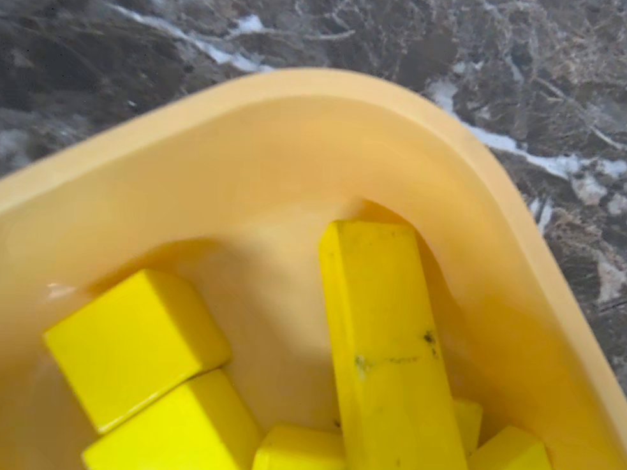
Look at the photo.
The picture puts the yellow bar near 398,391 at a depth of 11.2 cm.
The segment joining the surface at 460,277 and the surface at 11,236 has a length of 10.7 cm.
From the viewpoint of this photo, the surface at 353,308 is 12.4 cm away.
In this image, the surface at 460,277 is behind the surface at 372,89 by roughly 3.1 cm.
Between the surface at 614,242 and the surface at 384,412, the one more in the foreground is the surface at 384,412.
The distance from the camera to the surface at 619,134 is 15.5 cm.
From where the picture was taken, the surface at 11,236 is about 9.9 cm away.
